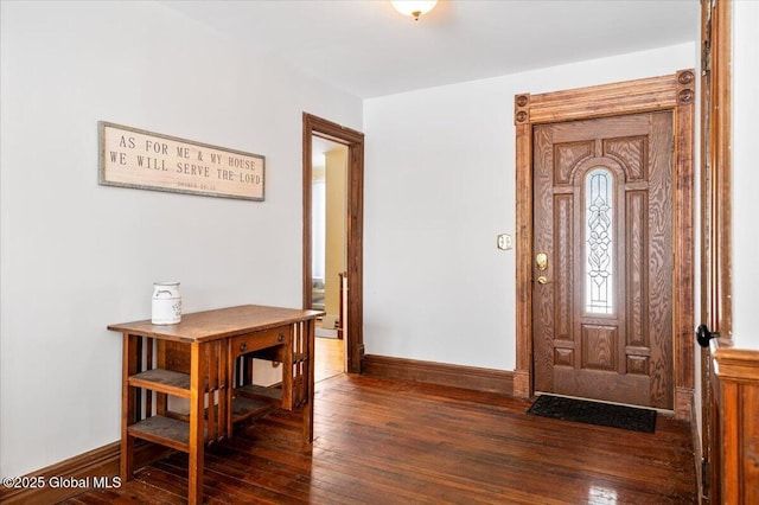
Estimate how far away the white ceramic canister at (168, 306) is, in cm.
240.8
